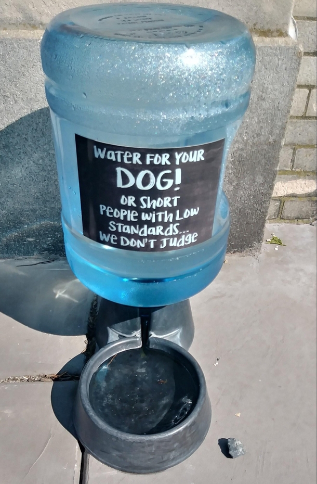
Does the black label sign measure less than 30cm from side to side? (yes/no)
yes
Width of the black rubber base at (142, 405) please. Answer in a sentence.
Measured across, the black rubber base at (142, 405) comes to 18.8cm.
Guess the length of the plastic water dispenser. Answer in a sentence.
In real life, the plastic water dispenser is about 57.8cm long.
The black label sign and the black rubber base at (142, 405): which one is nearer to the camera? Answer in a sentence.
The nearer to the camera, of the black label sign and the black rubber base at (142, 405), is the black label sign.
What's the distance to the plastic water dispenser from the camera position? Answer in a sentence.
Looking through the camera, the plastic water dispenser is about 74.5cm away.
